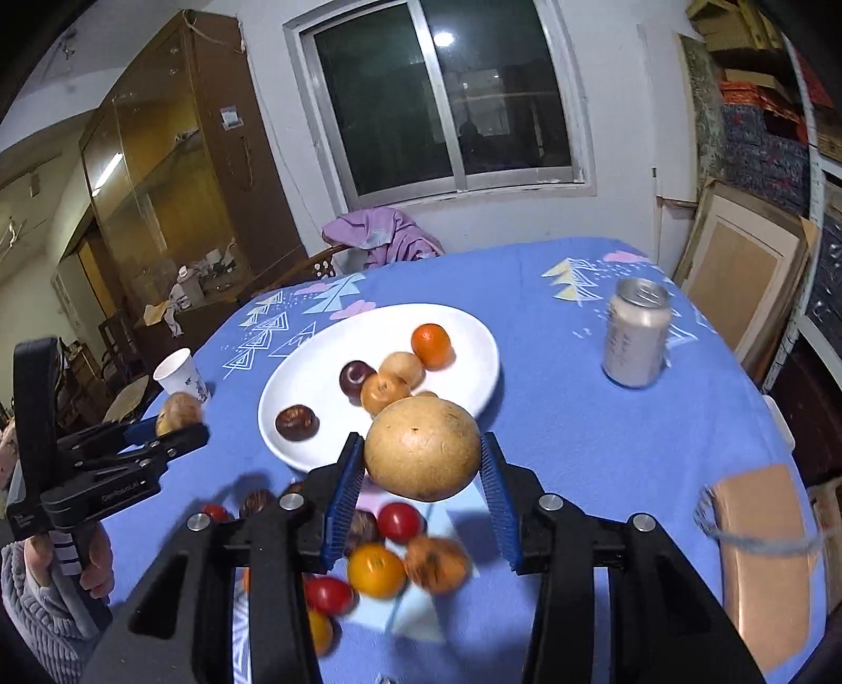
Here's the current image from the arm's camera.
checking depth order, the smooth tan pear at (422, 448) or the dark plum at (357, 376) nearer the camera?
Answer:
The smooth tan pear
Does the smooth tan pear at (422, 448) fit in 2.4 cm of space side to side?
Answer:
No
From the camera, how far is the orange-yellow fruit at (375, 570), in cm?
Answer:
~16.5 cm
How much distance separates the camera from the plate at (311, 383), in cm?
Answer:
~37.6 cm
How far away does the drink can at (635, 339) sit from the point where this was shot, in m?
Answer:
~0.235 m
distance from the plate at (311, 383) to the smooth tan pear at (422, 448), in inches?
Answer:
~11.8 in
